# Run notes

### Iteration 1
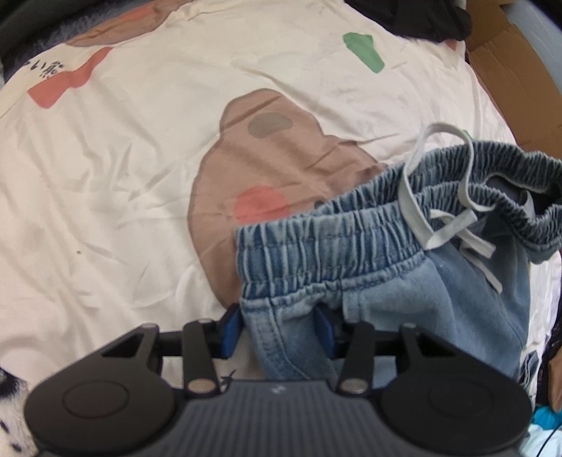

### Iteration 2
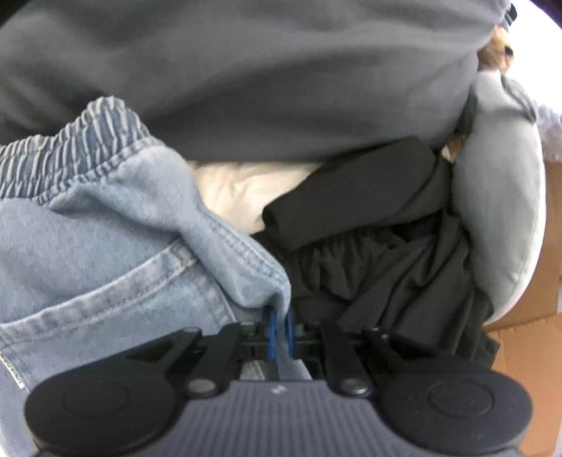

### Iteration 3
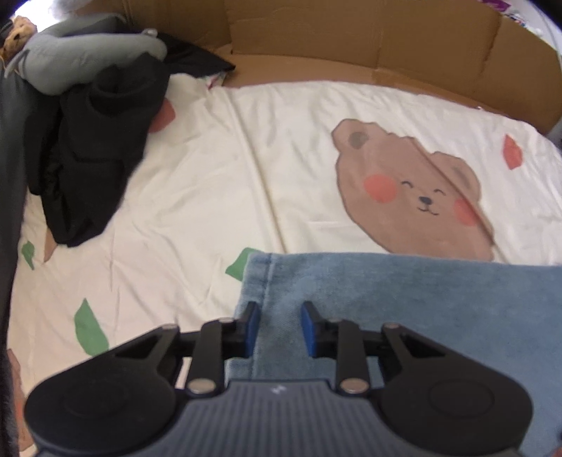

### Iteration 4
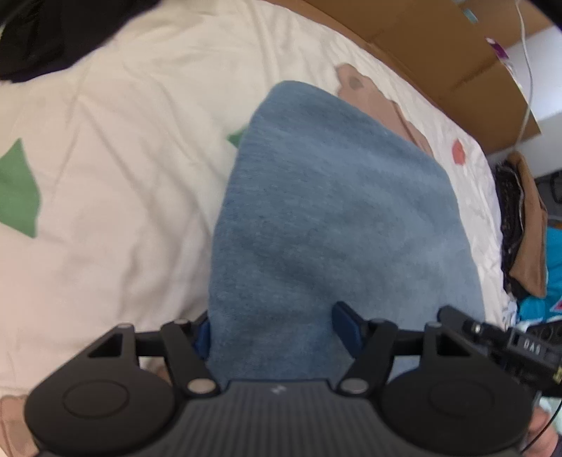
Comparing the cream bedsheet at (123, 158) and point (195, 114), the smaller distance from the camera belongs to the cream bedsheet at (123, 158).
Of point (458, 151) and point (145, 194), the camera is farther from point (458, 151).
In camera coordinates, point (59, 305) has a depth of 11.6 centimetres.
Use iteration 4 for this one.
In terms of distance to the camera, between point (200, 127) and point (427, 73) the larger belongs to point (427, 73).
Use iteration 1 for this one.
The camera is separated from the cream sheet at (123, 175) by 12.9 centimetres.
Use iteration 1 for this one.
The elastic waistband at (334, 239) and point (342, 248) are 0.6 centimetres apart.
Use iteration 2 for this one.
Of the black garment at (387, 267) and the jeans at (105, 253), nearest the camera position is the jeans.
